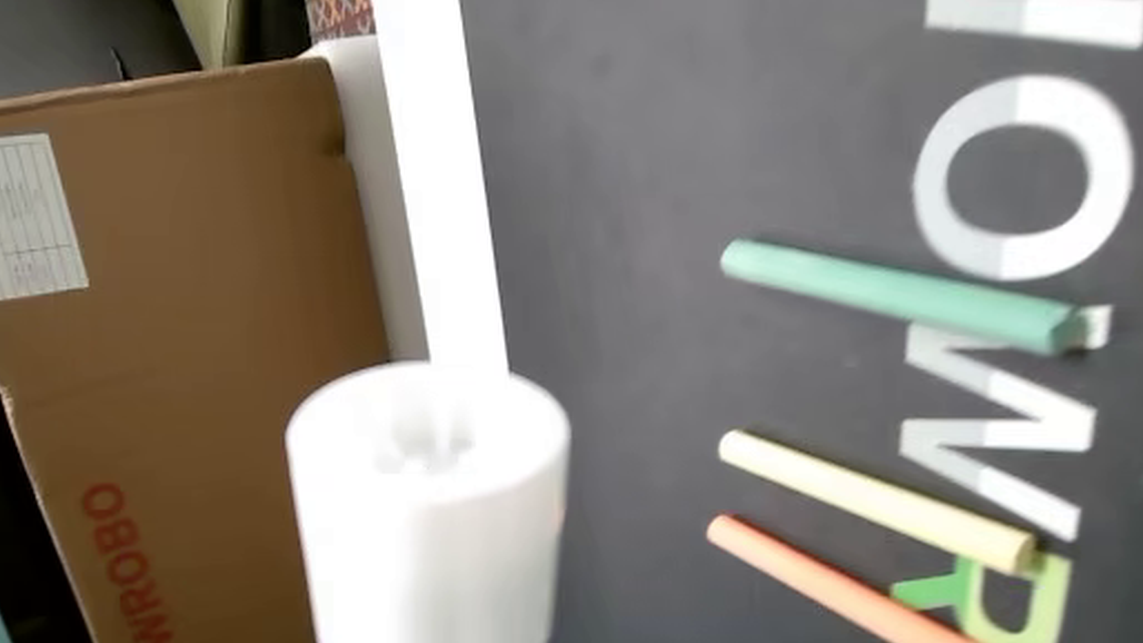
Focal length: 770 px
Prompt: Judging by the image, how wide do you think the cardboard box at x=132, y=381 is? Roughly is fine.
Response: 22 centimetres

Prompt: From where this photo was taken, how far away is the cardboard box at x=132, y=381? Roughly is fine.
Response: 42 centimetres

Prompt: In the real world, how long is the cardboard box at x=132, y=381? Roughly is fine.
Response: 33 centimetres

